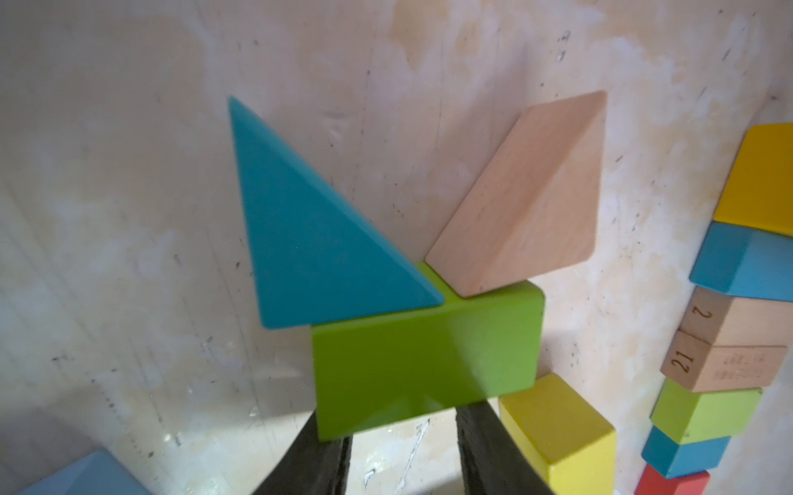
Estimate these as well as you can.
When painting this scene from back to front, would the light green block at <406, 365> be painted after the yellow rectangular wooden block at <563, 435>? Yes
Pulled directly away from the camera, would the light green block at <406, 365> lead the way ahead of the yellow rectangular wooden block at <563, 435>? No
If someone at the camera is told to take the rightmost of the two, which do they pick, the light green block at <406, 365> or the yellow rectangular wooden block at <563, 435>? The yellow rectangular wooden block
